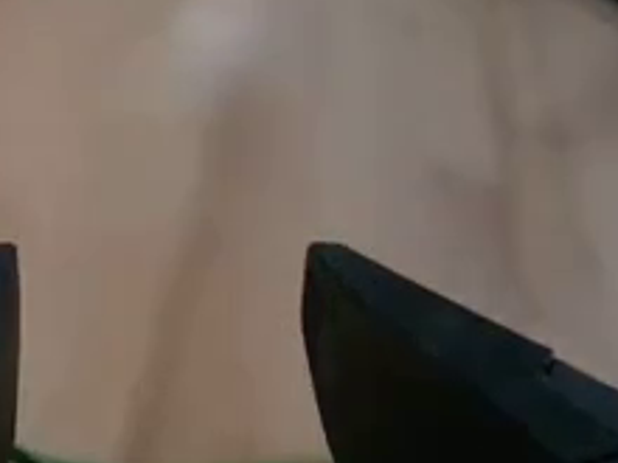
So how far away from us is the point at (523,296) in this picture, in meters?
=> 0.400 meters.
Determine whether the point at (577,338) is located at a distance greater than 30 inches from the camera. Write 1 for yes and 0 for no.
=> 0
